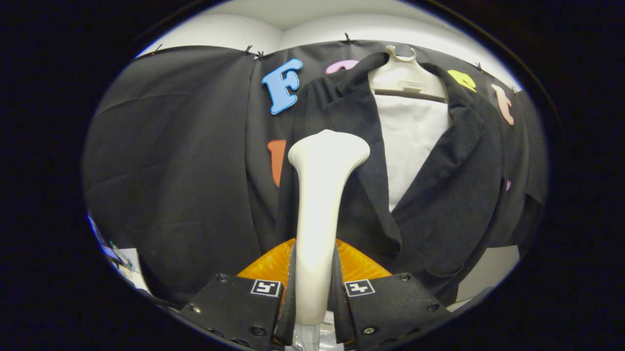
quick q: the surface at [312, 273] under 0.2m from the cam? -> yes
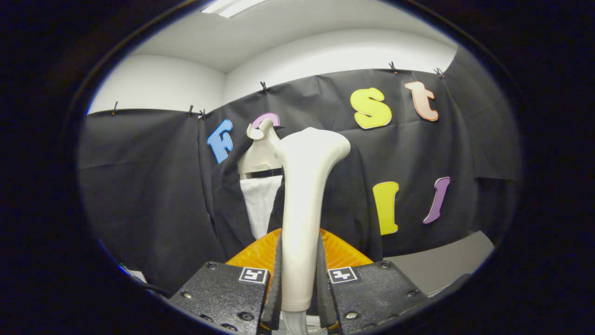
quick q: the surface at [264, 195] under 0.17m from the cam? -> no
